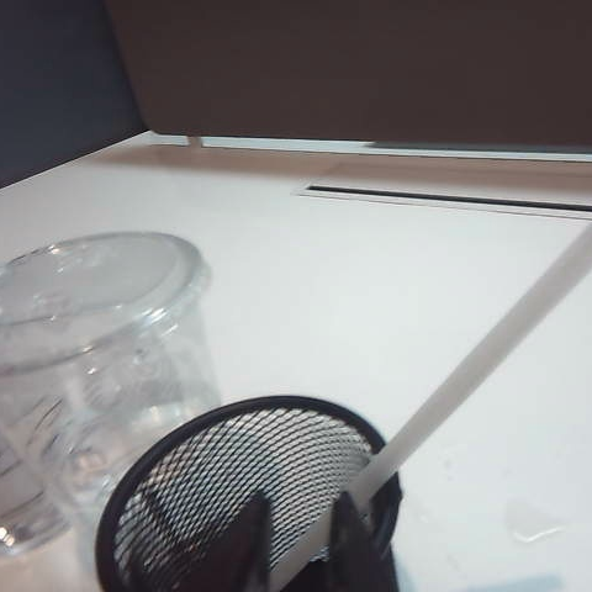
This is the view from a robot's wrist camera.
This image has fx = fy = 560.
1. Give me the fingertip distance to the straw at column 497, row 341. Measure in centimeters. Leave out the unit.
29.9
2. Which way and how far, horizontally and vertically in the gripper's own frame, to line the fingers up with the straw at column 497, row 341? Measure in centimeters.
9.9 to the right, then 14.1 down
